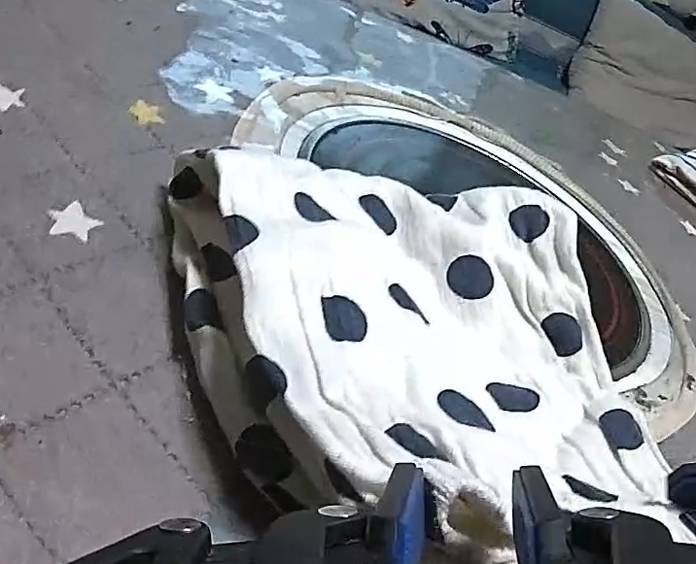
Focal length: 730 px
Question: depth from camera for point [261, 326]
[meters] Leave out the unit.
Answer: 0.225

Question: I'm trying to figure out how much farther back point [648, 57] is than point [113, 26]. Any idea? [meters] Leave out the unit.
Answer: 1.718

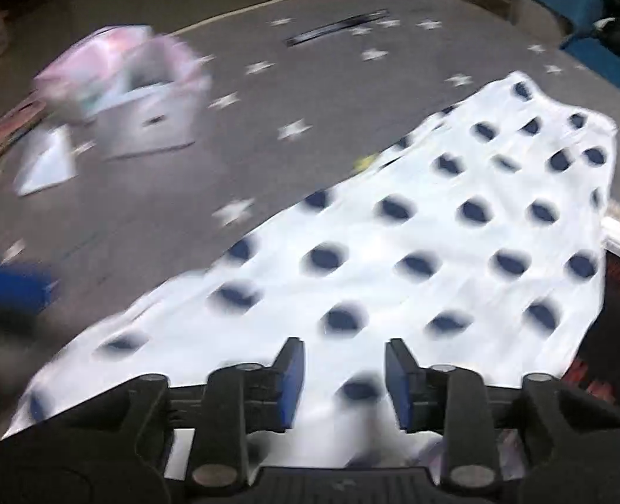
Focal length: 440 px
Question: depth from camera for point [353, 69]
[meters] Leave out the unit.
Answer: 0.428

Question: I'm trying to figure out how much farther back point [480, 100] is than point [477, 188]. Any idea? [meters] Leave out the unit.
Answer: 0.051

